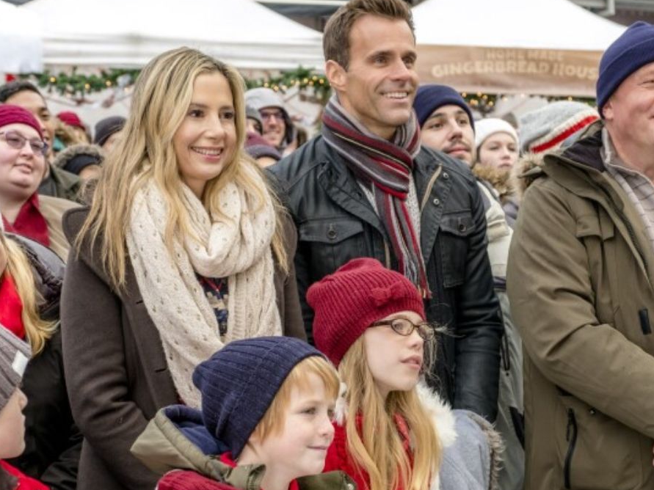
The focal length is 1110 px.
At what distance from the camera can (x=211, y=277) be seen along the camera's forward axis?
3.15m

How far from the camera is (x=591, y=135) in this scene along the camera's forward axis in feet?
11.8

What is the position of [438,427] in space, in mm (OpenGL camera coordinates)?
(316, -518, -3132)

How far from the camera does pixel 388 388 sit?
3.10 m

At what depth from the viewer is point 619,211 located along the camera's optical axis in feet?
10.9

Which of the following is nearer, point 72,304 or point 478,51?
point 72,304

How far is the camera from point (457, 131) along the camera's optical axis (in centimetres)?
537

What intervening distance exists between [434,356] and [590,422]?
59 centimetres

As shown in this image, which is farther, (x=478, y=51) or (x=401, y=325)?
(x=478, y=51)

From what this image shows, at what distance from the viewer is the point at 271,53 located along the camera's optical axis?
27.2ft

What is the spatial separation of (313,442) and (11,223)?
2.54 m

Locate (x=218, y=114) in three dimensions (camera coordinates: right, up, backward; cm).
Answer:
(-32, 38, -326)

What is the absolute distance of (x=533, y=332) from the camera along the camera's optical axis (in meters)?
3.30

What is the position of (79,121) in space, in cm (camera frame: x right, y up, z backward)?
(-190, 95, -867)

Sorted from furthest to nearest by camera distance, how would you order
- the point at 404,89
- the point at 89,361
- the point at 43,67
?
the point at 43,67, the point at 404,89, the point at 89,361

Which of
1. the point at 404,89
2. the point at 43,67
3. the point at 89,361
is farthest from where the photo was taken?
the point at 43,67

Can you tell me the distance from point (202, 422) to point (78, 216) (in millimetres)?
752

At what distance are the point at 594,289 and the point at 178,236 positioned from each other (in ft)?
4.14

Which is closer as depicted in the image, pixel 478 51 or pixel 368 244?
pixel 368 244

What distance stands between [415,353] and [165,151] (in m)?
0.91

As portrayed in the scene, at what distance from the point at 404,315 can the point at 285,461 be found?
2.19 feet

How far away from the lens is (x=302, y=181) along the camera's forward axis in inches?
144

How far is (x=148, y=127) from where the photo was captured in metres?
3.21
